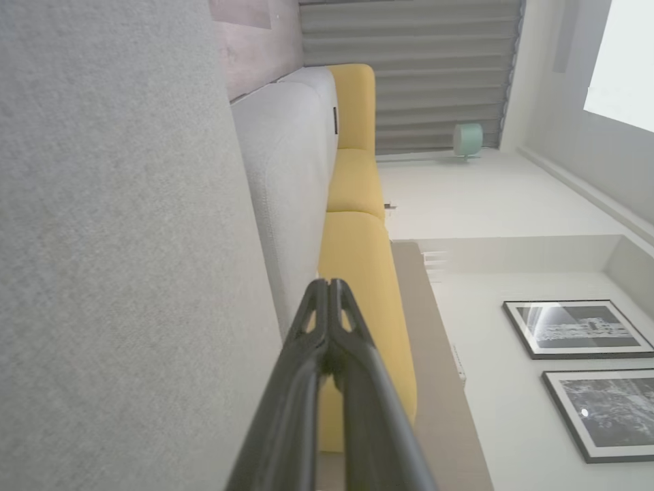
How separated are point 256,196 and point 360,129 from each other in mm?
2403

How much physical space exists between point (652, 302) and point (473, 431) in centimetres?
157.6

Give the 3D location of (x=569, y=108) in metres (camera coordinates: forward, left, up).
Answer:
(2.910, -2.136, 1.211)

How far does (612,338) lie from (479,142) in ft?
6.916

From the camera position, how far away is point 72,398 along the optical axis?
5.60 inches

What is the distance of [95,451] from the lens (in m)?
0.153

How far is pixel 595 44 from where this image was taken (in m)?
2.586

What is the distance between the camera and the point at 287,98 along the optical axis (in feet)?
3.765

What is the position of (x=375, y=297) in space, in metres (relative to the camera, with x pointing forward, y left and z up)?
(1.194, -0.175, -0.188)

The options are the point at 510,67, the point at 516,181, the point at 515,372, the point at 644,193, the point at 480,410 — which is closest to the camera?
the point at 480,410

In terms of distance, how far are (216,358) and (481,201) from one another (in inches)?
104.81

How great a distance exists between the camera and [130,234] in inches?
7.20

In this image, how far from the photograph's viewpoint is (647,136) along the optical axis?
6.950 feet

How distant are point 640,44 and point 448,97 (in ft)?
5.192

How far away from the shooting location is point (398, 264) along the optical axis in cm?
192.7

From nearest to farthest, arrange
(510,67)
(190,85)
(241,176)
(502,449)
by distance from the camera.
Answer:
(190,85), (241,176), (502,449), (510,67)

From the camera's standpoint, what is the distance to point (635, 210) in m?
2.203

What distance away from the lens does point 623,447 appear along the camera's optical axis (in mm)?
1178

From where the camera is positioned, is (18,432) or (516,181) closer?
(18,432)

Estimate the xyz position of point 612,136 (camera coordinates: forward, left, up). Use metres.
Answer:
(2.427, -2.115, 0.815)

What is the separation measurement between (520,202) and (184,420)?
279.7 cm

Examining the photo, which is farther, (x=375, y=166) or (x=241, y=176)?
(x=375, y=166)

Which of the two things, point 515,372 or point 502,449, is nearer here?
point 502,449
